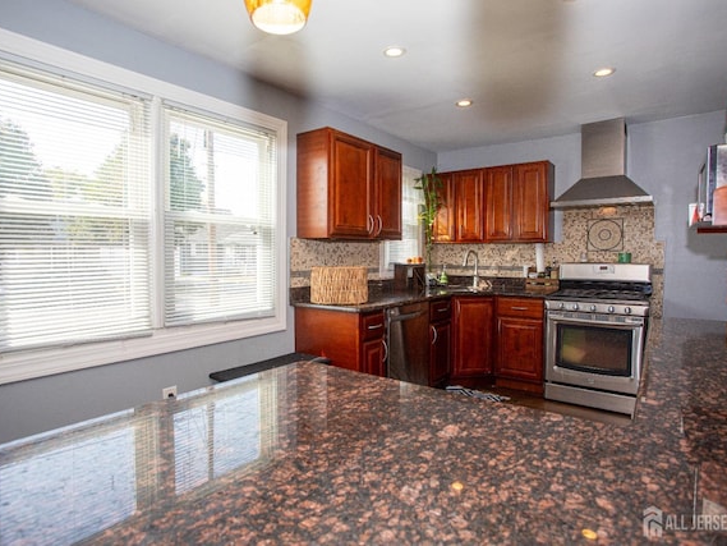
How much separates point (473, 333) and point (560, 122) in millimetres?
2120

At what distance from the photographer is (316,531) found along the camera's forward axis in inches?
22.2

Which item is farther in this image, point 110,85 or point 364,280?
point 364,280

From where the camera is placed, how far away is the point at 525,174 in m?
4.47

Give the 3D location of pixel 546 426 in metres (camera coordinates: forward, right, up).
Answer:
(0.90, 0.37, -0.31)

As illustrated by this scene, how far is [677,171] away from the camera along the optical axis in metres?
3.97

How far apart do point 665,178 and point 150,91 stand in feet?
13.8

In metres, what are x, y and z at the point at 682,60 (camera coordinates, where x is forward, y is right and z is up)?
(2.80, 2.01, 1.34)

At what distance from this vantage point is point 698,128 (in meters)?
3.85

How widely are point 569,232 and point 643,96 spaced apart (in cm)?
146

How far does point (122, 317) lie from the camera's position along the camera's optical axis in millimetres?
2475

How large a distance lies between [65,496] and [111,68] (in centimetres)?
240

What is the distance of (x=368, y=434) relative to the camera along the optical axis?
87 centimetres

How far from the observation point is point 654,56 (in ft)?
9.01

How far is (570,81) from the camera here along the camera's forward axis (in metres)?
3.13

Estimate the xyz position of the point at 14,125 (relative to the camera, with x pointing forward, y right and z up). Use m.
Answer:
(2.09, -1.61, 0.68)

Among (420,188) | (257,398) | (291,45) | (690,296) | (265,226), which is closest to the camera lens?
(257,398)

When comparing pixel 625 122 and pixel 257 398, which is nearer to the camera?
pixel 257 398

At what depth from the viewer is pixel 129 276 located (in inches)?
98.6

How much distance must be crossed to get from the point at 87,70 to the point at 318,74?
1379 mm

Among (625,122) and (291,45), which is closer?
(291,45)

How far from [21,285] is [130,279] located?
505 mm

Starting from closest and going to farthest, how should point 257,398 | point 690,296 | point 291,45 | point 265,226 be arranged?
point 257,398, point 291,45, point 265,226, point 690,296
